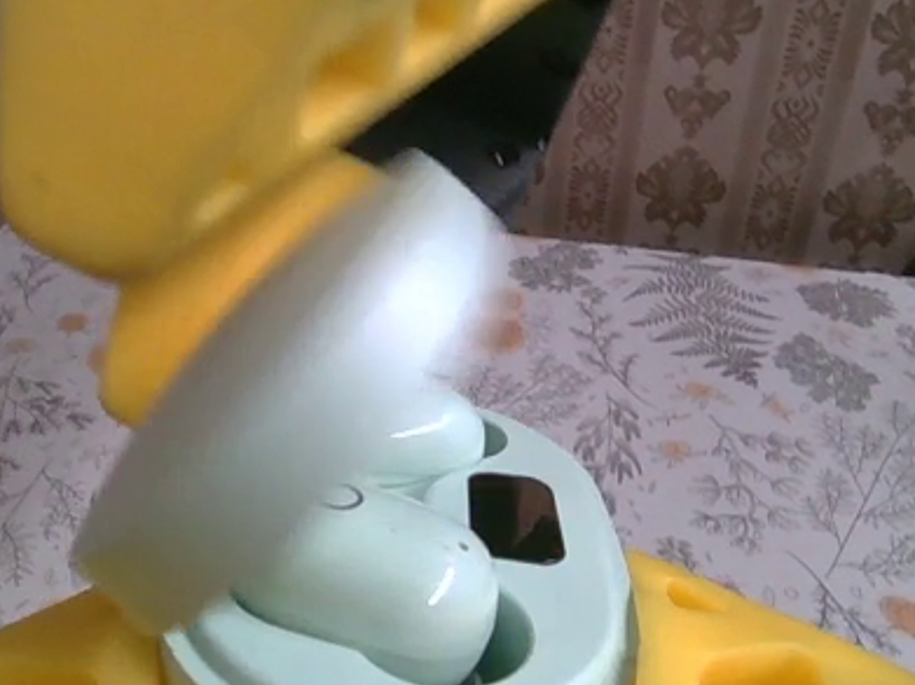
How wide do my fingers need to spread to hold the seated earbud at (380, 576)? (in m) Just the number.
0.016
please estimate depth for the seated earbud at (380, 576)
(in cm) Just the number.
6.6
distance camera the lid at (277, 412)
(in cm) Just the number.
6.3
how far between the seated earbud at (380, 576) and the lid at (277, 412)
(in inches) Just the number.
0.6
